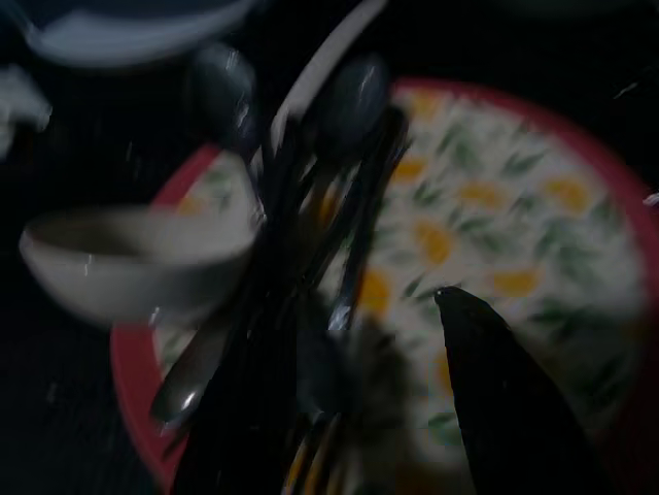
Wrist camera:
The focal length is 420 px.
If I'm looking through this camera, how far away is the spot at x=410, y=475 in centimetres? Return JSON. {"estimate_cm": 12.5}
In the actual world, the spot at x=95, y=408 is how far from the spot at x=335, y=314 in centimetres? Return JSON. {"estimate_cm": 10.0}
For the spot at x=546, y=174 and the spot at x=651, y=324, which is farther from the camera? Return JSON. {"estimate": "spot at x=546, y=174"}
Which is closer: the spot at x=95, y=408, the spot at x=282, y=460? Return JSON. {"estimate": "spot at x=282, y=460"}
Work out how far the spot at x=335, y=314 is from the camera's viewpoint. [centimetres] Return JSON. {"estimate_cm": 15.8}
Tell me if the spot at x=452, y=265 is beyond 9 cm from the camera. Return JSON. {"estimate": true}
